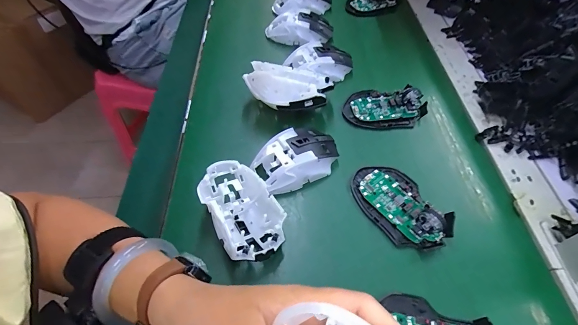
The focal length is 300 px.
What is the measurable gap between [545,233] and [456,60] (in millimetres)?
304

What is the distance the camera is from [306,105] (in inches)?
15.10

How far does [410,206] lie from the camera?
1.074 feet

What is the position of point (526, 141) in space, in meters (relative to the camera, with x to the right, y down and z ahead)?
(0.309, -0.027, 0.391)

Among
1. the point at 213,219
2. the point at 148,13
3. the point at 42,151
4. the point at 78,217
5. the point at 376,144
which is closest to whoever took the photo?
the point at 78,217

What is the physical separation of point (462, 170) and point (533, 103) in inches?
6.11

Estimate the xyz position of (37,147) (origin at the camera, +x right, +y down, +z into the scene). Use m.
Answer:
(-1.166, -0.071, 1.395)

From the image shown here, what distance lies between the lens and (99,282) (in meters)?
0.215

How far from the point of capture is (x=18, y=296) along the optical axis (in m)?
0.198

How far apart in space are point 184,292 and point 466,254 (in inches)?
11.76

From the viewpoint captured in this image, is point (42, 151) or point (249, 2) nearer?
point (249, 2)

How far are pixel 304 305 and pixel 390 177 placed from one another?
237 mm

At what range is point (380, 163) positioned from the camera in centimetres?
37.1

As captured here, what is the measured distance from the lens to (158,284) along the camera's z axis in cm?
19.1

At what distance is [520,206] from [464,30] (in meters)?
0.354

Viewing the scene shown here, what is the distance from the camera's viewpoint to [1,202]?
217 millimetres

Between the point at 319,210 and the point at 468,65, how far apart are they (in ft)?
1.209

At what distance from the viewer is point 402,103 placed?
420 millimetres

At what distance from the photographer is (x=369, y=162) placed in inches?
14.56

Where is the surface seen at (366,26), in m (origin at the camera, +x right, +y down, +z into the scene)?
(0.152, -0.269, 0.591)

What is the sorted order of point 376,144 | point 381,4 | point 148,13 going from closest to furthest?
point 376,144 → point 381,4 → point 148,13

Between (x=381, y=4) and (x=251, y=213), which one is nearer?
(x=251, y=213)

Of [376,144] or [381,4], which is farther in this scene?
[381,4]
